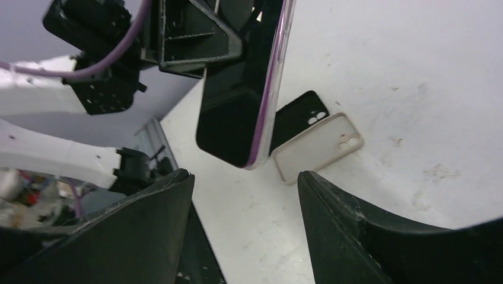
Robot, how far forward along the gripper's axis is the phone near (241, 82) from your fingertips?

7.6 centimeters.

